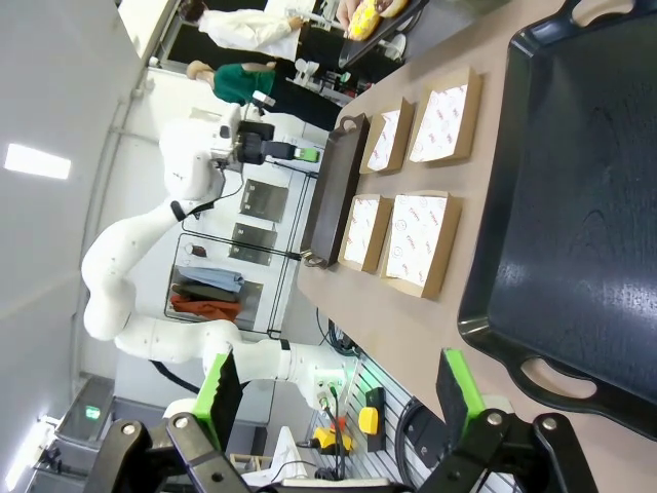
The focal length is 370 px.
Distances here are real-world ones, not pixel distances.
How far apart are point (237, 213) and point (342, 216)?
354.8cm

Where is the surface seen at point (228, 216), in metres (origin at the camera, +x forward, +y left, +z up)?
(4.163, 1.210, 0.445)

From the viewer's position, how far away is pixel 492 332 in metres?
0.364

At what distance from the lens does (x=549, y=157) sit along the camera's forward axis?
1.087 ft

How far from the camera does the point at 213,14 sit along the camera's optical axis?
1.948 meters

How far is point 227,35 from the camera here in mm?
1949

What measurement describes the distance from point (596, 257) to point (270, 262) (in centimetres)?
417.7

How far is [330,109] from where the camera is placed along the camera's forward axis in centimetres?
282.6

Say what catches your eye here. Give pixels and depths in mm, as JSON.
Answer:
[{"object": "black tray", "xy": [575, 205], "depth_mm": 294}]

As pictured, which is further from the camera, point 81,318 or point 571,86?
point 81,318

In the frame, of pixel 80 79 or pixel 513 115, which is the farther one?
pixel 80 79

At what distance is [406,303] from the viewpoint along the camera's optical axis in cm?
54.9

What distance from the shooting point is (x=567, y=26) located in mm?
303

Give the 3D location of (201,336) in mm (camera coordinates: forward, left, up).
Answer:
(943, 354, -219)

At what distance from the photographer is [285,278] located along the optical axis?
4389 mm

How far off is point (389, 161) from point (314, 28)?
1.892 meters

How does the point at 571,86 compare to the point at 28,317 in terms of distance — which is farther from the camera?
the point at 28,317

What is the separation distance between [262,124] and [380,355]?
49.1 centimetres
